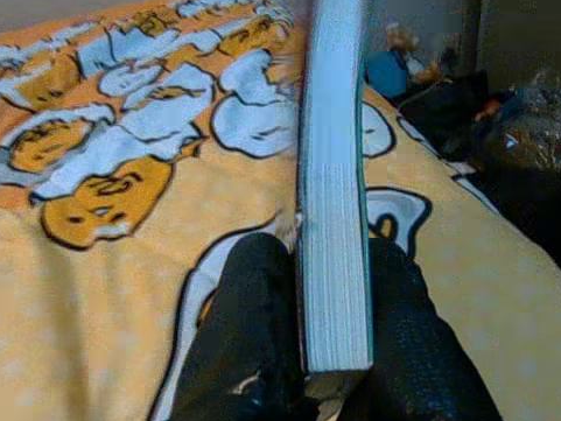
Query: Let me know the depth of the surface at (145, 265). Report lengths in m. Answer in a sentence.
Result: The distance between the lens and the surface at (145, 265) is 0.341 m.
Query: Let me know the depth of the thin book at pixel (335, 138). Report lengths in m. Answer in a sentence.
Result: The distance between the lens and the thin book at pixel (335, 138) is 0.076 m.
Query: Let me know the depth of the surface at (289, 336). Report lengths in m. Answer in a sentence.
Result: The distance between the lens and the surface at (289, 336) is 0.065 m.
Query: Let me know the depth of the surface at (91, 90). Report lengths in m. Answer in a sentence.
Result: The distance between the lens and the surface at (91, 90) is 0.693 m.
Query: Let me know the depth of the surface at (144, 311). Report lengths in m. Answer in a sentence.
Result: The distance between the lens and the surface at (144, 311) is 0.305 m.
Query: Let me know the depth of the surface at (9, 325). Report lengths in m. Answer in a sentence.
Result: The distance between the lens and the surface at (9, 325) is 0.299 m.
